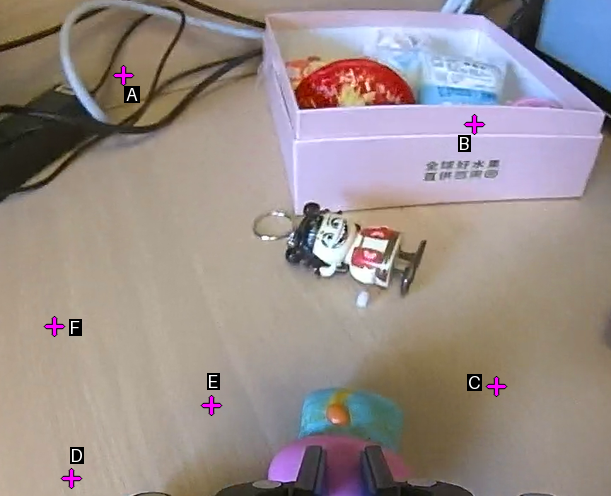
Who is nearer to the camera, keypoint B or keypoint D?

keypoint D

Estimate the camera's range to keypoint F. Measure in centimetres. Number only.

25.4

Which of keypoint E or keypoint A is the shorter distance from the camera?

keypoint E

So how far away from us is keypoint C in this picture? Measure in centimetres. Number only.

22.3

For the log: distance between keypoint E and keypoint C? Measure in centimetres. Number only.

12.8

